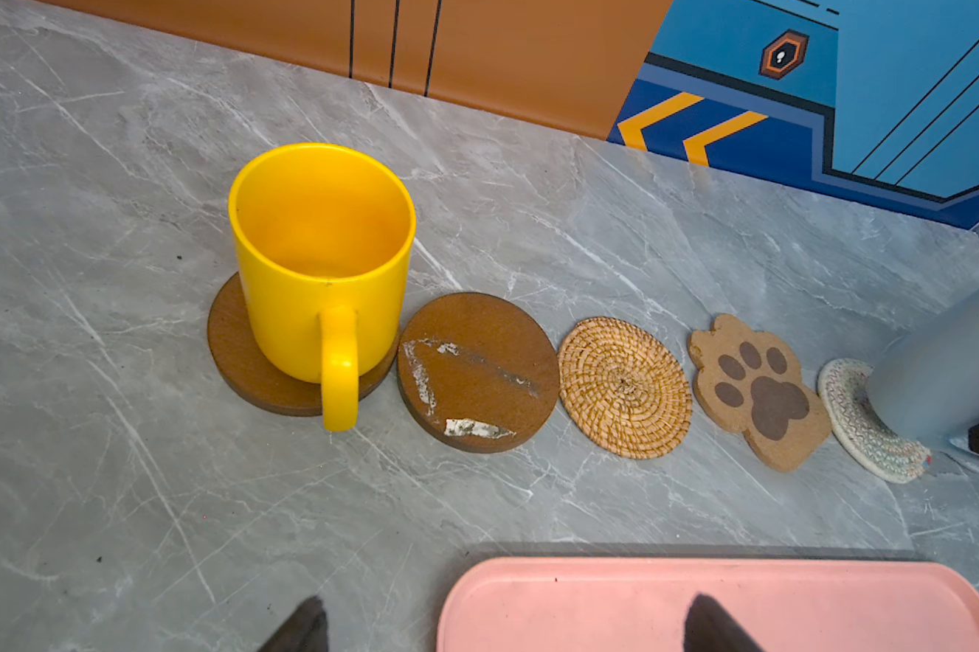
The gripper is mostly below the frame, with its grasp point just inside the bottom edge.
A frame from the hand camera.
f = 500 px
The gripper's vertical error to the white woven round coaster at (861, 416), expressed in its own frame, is 14.6 cm down.
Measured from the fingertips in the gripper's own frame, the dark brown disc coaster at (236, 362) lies 15.1 cm left, 4.7 cm down and 18.7 cm forward.
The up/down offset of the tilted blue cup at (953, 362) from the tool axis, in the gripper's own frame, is 7.4 cm down.
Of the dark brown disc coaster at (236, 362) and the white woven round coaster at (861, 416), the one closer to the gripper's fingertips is the dark brown disc coaster.
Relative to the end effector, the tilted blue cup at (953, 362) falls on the right.
